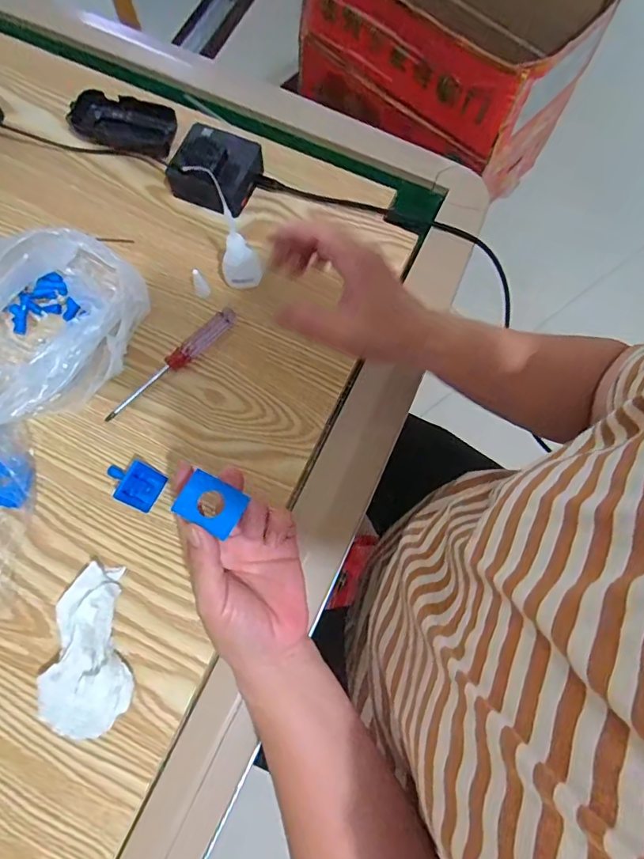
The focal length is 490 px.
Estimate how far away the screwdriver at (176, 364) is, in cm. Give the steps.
Opposite edges: (107, 422), (234, 312)
Real span parallel to the image plane ≈ 15.5 cm
Span in pixels = √((234 - 107)² + (422 - 312)²) = 168 px
Depth = focal length × real span / span in pixels = 490 × 15.5 / 168 = 45.2 cm
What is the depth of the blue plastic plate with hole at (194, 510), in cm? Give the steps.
Opposite edges: (180, 490), (238, 523)
Real span parallel to the image plane ≈ 4.3 cm
Span in pixels = √((238 - 180)² + (523 - 490)²) = 67 px
Depth = focal length × real span / span in pixels = 490 × 4.3 / 67 = 31.4 cm
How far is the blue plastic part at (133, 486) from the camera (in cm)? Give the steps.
Opposite edges: (107, 469), (159, 496)
Real span parallel to the image plane ≈ 4.9 cm
Span in pixels = √((159 - 107)² + (496 - 469)²) = 59 px
Depth = focal length × real span / span in pixels = 490 × 4.9 / 59 = 40.7 cm
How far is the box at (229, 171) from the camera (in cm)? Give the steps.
Opposite edges: (174, 155), (256, 185)
Real span parallel to the image plane ≈ 8.9 cm
Span in pixels = √((256 - 174)² + (185 - 155)²) = 87 px
Depth = focal length × real span / span in pixels = 490 × 8.9 / 87 = 50.1 cm
